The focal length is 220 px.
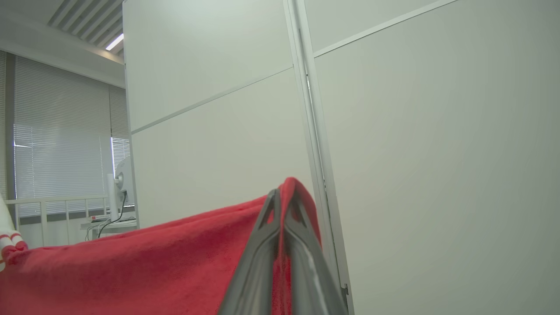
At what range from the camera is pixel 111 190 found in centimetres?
156.1

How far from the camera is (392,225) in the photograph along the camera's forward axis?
609 millimetres

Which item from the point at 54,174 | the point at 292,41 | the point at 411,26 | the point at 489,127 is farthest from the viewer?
the point at 54,174

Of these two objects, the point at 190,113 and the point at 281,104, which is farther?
the point at 190,113

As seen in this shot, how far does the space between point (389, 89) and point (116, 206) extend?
5.964 feet

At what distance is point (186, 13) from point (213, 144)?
0.661 meters

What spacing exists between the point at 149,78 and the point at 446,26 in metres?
1.256

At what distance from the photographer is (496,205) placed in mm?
502

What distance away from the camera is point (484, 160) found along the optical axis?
0.509 m

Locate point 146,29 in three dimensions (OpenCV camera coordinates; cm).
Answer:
(-71.6, -77.0, 114.2)

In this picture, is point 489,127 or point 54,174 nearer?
point 489,127

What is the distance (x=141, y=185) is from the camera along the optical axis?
3.613ft

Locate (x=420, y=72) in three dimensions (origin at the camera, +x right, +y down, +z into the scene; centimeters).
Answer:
(37.7, -26.9, 57.2)

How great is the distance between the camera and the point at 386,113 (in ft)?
1.997

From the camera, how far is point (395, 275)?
59.5 cm

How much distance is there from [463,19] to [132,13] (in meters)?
1.480

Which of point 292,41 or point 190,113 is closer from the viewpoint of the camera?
point 292,41

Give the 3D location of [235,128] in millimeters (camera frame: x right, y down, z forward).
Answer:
(-174, -174, 845)

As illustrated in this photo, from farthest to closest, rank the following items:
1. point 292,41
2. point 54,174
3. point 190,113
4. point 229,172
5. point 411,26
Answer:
point 54,174 → point 190,113 → point 229,172 → point 292,41 → point 411,26

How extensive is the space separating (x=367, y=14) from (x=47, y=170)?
3.054 metres

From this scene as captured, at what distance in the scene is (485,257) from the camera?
0.505m

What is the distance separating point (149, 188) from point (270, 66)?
82.4 cm

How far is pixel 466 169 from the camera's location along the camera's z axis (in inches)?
20.80
